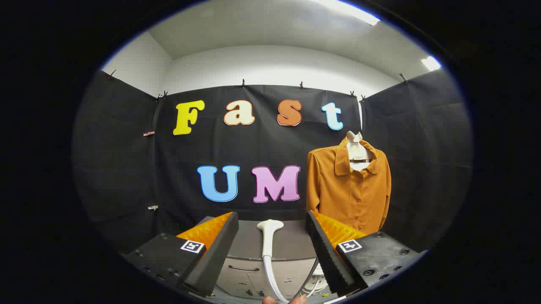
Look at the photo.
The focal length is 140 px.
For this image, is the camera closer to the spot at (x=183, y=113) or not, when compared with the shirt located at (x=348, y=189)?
no
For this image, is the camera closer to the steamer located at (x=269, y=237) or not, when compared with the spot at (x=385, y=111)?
yes
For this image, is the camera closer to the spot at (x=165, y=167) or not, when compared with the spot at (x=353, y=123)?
yes
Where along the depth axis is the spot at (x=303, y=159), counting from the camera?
about 40.5 in
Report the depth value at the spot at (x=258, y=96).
about 39.2 in
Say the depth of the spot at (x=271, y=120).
about 39.7 in
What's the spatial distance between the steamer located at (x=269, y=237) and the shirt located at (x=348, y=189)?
about 14.6 in
